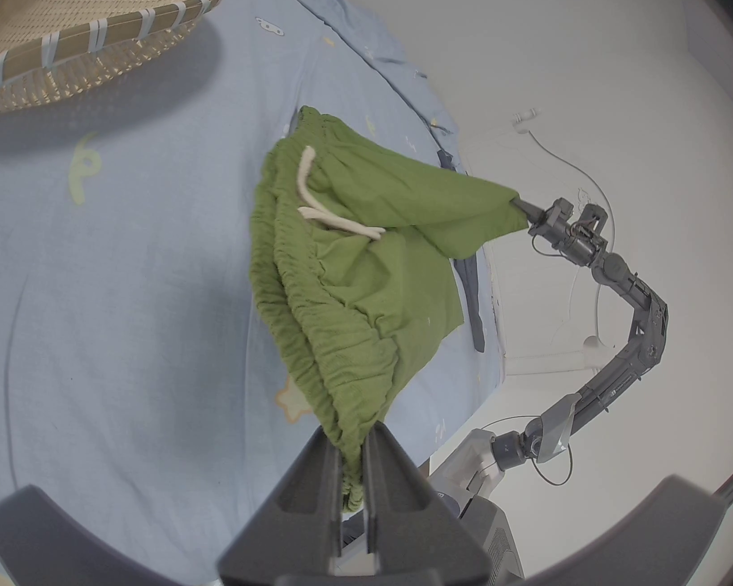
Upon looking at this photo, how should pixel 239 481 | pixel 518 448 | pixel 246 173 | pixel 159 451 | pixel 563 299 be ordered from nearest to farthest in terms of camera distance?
pixel 159 451 → pixel 239 481 → pixel 246 173 → pixel 518 448 → pixel 563 299

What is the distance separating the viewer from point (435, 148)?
75.8 cm

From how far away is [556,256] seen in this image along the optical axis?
859mm

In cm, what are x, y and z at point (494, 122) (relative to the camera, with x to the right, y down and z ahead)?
(79.7, -105.1, 114.7)

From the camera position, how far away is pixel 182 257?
0.119 m

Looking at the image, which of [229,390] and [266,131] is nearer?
[229,390]

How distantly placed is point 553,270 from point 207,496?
1219mm

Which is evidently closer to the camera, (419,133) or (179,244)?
(179,244)

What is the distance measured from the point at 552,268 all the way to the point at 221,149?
3.858ft

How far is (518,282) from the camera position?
95.8cm

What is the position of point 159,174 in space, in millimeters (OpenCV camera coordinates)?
(-134, -81, 109)

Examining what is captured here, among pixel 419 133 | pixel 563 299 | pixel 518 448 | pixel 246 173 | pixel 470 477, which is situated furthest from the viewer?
pixel 563 299

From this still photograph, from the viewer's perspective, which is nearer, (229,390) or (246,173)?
(229,390)

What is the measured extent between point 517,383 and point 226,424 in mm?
1099

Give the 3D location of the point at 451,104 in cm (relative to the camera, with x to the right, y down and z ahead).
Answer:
(63.6, -137.0, 137.6)

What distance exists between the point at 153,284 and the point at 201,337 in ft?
0.143

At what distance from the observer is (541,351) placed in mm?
836

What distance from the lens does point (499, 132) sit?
3.671ft

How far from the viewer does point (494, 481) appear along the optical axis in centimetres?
38.5

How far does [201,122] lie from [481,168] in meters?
1.416

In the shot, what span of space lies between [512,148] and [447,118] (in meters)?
0.557

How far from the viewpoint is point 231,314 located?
0.139 m

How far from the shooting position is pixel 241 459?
118 mm
